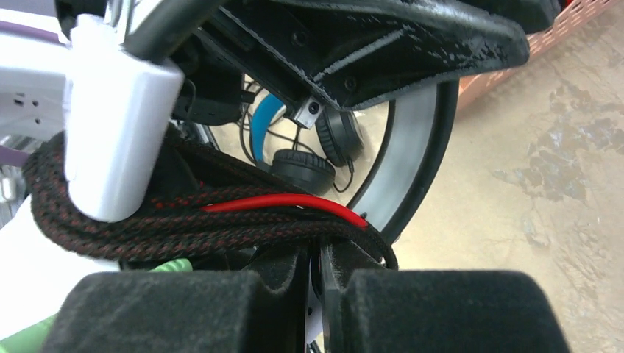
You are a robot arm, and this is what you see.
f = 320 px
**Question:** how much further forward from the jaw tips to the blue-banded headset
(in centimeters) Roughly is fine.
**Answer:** Still 22 cm.

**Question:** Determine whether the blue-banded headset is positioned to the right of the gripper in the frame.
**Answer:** No.

